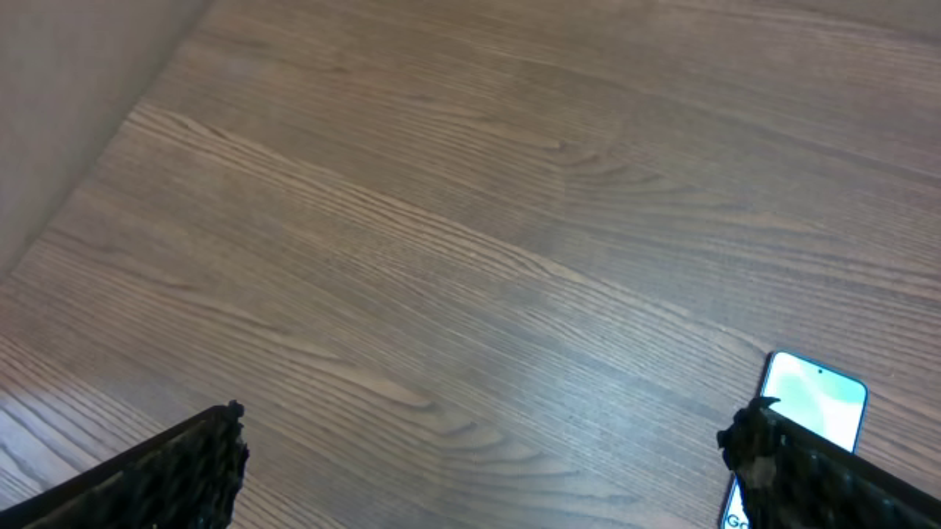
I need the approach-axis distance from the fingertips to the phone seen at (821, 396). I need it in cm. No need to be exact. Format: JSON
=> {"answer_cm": 23}
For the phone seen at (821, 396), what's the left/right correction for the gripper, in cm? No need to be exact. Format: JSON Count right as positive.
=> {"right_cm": 29}
